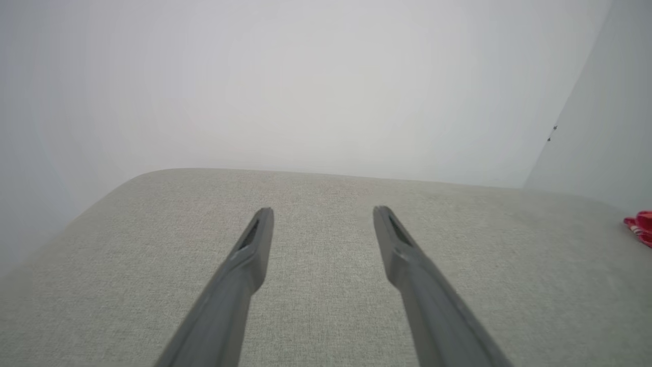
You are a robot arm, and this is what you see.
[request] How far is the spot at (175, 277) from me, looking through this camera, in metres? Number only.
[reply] 0.255
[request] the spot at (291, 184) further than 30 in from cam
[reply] nope
